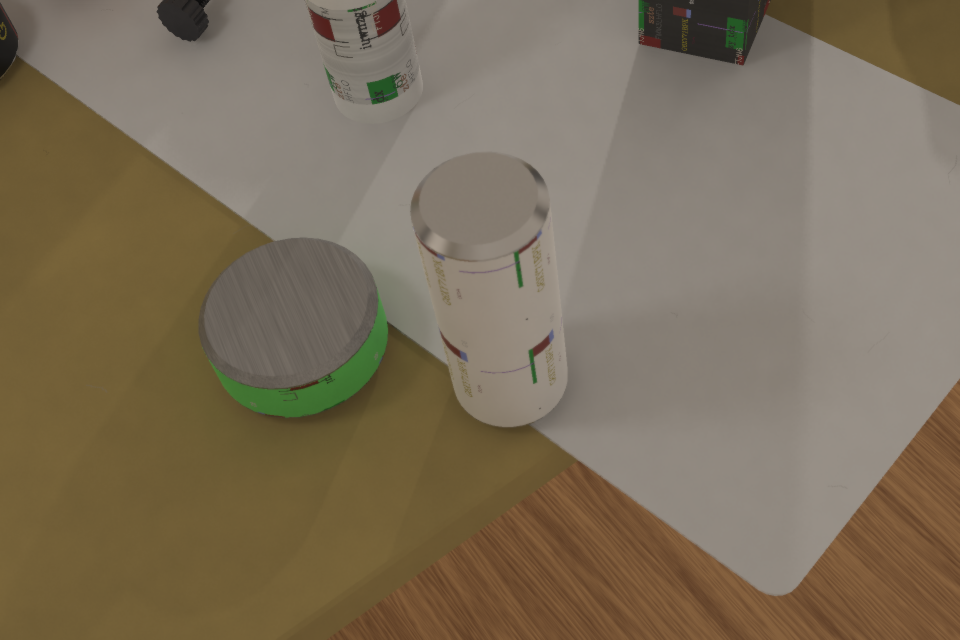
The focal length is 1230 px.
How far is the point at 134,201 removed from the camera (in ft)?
2.18

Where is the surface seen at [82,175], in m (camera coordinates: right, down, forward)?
(-0.220, -0.080, 0.679)

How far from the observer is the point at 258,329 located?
560mm

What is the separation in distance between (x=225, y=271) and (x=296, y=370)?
7.0 cm

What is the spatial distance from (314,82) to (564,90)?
0.14 m

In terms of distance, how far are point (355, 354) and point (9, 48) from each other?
33.2 cm

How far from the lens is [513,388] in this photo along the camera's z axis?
524 millimetres

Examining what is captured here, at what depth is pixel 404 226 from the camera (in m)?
0.63

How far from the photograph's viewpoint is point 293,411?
1.846 feet

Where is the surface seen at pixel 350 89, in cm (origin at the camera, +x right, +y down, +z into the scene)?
(-6.9, -12.3, 65.4)

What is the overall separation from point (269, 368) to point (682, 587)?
87.2 centimetres

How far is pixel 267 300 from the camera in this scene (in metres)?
0.57

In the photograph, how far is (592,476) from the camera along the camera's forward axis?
4.603 feet

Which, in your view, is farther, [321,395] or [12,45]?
[12,45]

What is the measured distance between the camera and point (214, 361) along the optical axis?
1.825 feet

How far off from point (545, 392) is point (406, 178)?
0.17 m

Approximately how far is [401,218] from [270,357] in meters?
0.12

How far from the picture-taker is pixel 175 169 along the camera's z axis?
67.2 cm

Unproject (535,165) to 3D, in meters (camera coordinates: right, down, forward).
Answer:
(0.029, -0.081, 0.643)
